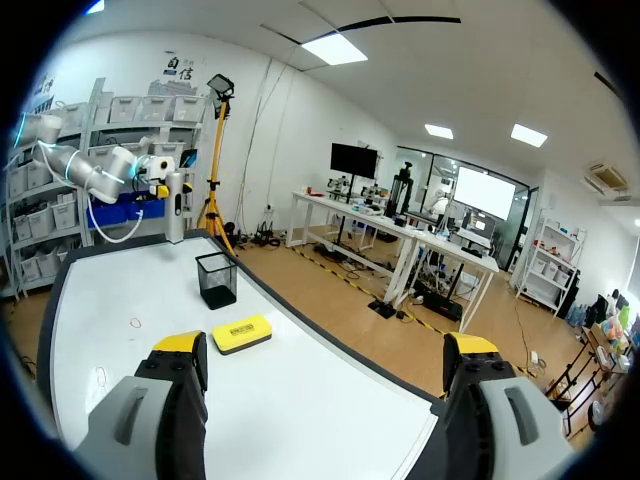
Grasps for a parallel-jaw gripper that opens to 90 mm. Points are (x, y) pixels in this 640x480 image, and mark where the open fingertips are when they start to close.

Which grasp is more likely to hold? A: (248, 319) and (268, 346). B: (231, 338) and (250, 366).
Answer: A

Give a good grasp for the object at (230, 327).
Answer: [[211, 333], [246, 354]]

